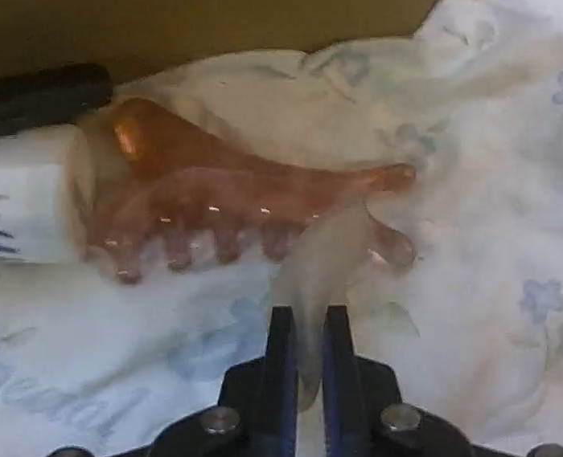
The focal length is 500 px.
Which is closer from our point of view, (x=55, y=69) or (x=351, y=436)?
(x=351, y=436)

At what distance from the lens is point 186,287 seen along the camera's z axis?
0.453 feet

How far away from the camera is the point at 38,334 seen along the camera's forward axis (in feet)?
0.411

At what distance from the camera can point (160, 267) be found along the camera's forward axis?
13.8 cm

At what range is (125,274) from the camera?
0.135 metres

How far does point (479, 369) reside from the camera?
144 mm

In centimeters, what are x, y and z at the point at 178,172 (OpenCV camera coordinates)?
(-3.0, -1.6, 14.0)

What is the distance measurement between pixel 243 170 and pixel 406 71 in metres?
0.069

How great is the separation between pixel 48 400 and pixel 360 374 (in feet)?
0.279

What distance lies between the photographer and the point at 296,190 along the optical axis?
0.146 metres

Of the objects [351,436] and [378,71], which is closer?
[351,436]

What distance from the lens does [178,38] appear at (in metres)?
0.144

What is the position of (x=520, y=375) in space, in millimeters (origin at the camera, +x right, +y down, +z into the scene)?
(77, 49, 145)

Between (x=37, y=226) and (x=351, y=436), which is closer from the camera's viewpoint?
(x=351, y=436)

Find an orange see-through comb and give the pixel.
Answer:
(224, 188)

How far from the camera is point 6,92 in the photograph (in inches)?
4.81

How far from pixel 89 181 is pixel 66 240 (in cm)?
1.8
